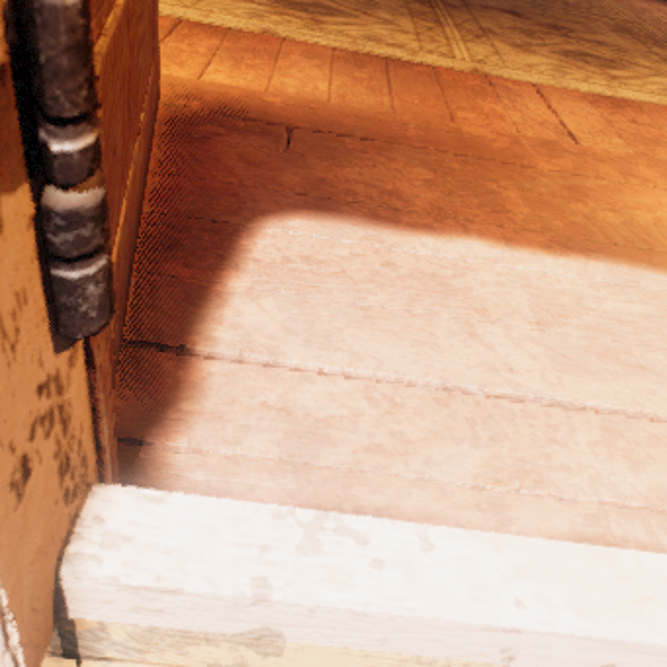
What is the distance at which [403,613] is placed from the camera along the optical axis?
72 cm

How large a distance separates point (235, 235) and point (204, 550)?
92 centimetres

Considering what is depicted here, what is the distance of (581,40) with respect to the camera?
12.9 ft

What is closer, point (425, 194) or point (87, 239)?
point (87, 239)

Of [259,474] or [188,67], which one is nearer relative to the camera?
[259,474]

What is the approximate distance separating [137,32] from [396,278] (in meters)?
0.75

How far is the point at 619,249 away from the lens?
5.86ft

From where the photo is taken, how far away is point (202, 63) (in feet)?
8.21

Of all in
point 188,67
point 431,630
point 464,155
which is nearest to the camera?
point 431,630

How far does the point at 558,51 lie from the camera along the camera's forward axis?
3.57 metres

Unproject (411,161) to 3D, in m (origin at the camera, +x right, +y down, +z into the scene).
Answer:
(0.25, -0.55, 2.05)

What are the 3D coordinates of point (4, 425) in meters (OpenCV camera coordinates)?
(-0.27, 0.08, 0.51)

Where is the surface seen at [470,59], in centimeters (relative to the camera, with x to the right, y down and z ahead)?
(66, -131, 311)

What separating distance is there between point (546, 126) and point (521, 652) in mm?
2281

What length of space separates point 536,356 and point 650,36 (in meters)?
4.10

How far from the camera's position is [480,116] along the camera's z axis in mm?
2544

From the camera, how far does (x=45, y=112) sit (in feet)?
1.55

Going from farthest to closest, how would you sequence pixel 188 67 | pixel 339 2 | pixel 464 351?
pixel 339 2 → pixel 188 67 → pixel 464 351

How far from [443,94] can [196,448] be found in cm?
220

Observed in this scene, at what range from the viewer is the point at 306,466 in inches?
38.4

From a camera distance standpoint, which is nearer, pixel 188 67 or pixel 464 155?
pixel 464 155

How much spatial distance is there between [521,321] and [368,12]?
109 inches

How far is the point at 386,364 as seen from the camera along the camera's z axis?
3.96ft
